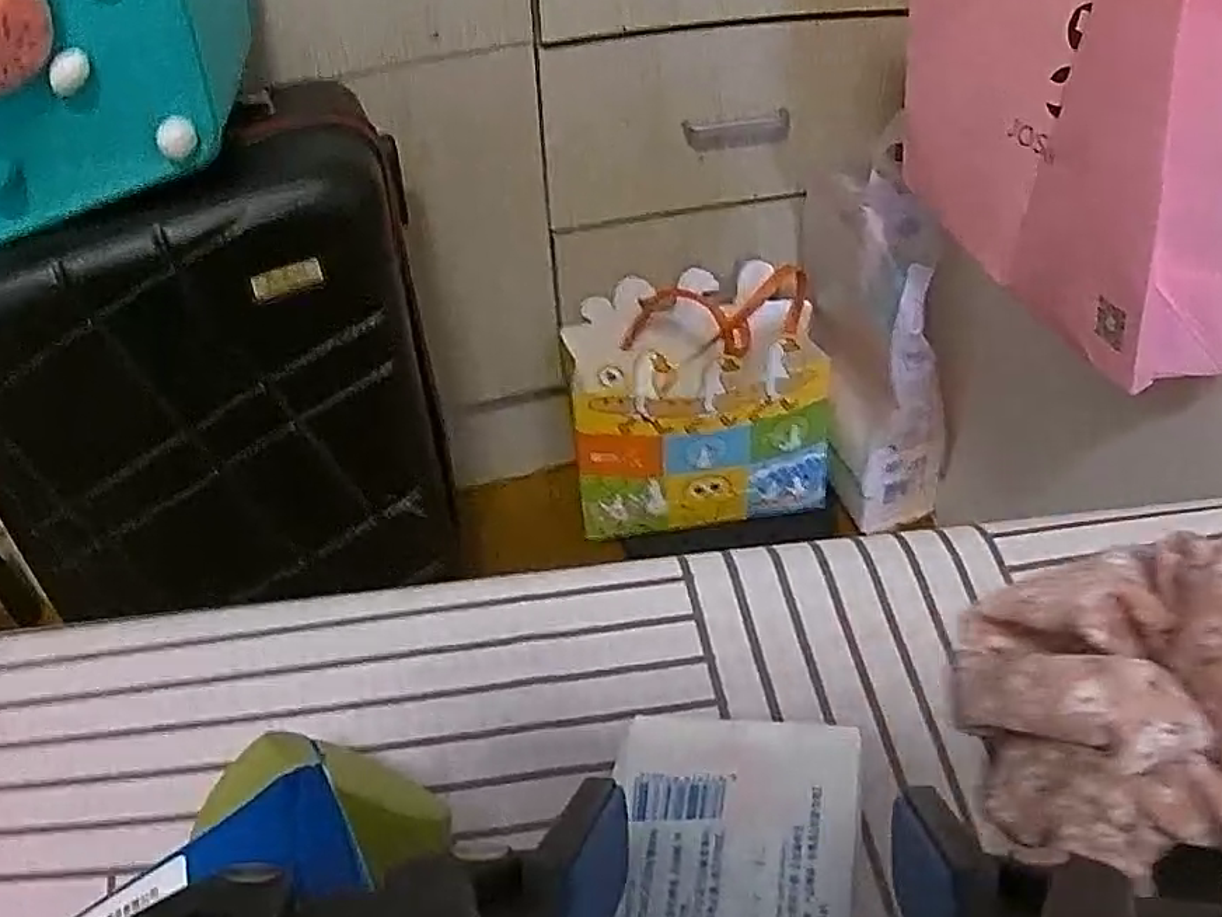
(1) If the image were rotated by two quarter turns, would the pink shopping bag @ [1088, 108] sit on the right or left?
Solution: left
(2) To put the pink shopping bag @ [1088, 108] at the image centre by turning the camera, should the camera turn left or right?
Solution: right
